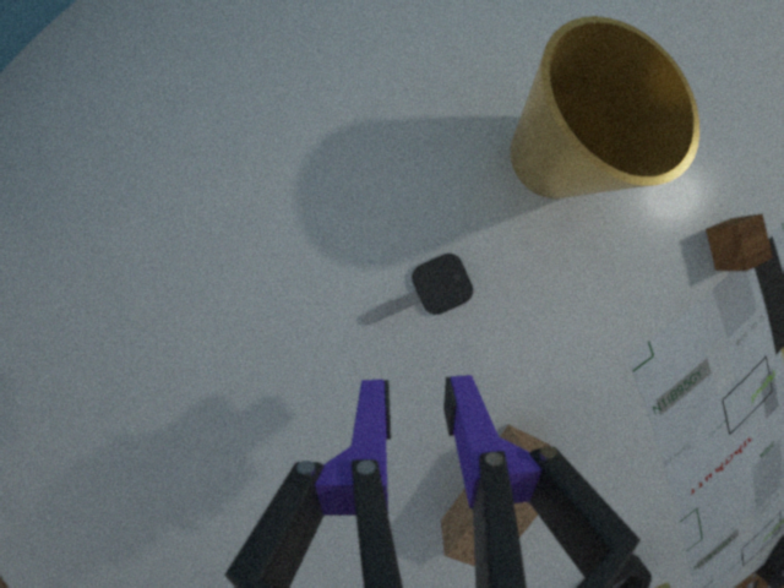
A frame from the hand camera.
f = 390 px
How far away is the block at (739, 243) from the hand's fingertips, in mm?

205

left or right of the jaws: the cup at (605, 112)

right

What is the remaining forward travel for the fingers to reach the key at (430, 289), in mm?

76

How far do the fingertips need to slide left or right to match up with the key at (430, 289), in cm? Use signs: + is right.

+1.3

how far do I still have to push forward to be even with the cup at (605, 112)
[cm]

7.4

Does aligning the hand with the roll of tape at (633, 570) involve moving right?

yes

